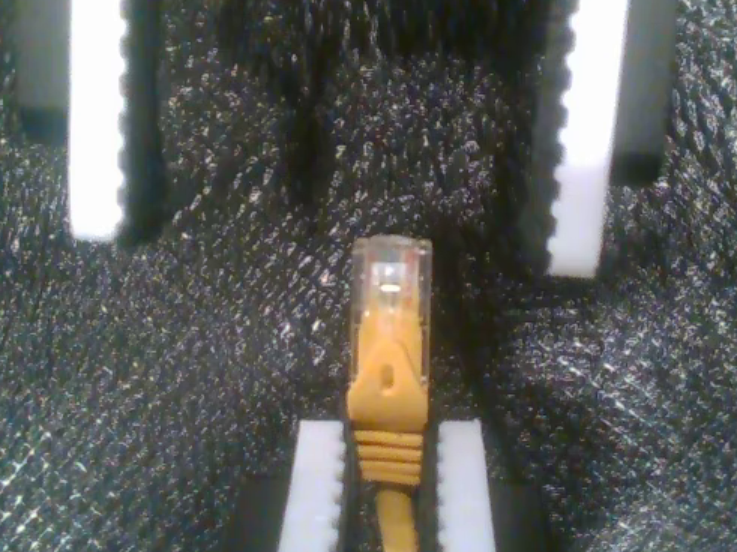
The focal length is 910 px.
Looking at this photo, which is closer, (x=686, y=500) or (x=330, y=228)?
(x=686, y=500)

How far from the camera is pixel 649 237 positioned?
36.3cm

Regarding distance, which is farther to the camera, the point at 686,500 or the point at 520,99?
the point at 520,99

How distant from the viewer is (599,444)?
35.4 cm

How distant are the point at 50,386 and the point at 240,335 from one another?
8.3 cm

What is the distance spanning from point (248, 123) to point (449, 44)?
0.092m

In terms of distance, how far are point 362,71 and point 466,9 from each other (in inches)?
2.01

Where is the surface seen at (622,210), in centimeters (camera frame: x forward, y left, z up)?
(36.6, -10.2, 2.6)

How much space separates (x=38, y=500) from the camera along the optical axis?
1.264ft

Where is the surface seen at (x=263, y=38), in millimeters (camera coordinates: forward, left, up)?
(396, 45, 103)

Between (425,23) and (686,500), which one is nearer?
(686,500)

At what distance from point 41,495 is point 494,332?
0.197 meters

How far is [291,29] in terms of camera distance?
1.294 feet

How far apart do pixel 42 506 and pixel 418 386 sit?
0.985ft

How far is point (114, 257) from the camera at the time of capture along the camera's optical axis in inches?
15.48

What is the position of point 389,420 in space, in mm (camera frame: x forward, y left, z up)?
(131, -3, -21)

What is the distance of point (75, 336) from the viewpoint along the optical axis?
0.391m

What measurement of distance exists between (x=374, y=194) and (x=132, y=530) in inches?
6.59

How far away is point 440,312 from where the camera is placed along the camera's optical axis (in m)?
0.371

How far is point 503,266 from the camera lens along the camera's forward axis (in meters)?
0.369

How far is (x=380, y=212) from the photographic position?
1.245ft
